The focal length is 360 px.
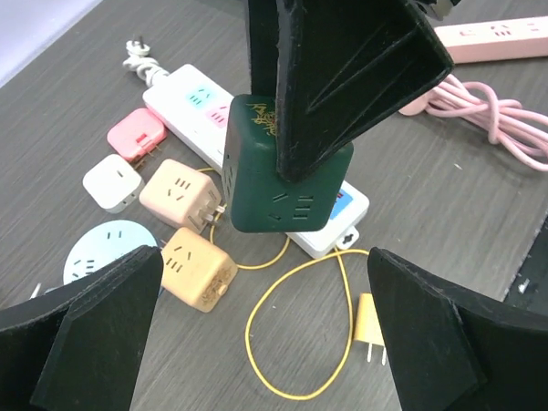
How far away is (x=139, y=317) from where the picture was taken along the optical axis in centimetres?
12.2

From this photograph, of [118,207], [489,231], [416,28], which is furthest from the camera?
[118,207]

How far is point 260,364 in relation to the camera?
1.091ft

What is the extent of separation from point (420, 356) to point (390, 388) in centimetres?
25.3

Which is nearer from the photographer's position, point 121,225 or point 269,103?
point 269,103

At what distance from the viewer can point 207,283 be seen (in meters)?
0.315

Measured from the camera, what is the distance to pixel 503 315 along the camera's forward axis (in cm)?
7.5

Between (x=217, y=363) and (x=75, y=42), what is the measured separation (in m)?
0.525

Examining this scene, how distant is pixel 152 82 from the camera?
467mm

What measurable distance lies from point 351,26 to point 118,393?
14.0 cm

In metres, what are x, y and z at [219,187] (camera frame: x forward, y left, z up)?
(0.417, 0.064, 0.021)

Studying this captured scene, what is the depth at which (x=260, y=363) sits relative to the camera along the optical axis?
1.093 feet

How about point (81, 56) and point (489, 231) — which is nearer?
point (489, 231)

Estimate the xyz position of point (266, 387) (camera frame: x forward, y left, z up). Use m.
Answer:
(0.324, 0.007, -0.167)

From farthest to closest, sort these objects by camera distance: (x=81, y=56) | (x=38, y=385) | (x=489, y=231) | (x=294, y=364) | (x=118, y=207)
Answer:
(x=81, y=56) > (x=118, y=207) > (x=489, y=231) > (x=294, y=364) > (x=38, y=385)

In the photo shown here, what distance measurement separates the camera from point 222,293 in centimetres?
35.4

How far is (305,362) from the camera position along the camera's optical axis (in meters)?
0.329

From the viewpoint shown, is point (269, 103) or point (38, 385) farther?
point (269, 103)

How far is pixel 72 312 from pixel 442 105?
0.418 m

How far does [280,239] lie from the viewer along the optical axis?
1.253 feet

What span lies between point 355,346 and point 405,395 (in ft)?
0.769

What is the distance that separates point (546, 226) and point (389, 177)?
15.9 cm

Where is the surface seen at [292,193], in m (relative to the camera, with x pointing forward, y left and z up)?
(0.180, -0.009, 0.006)
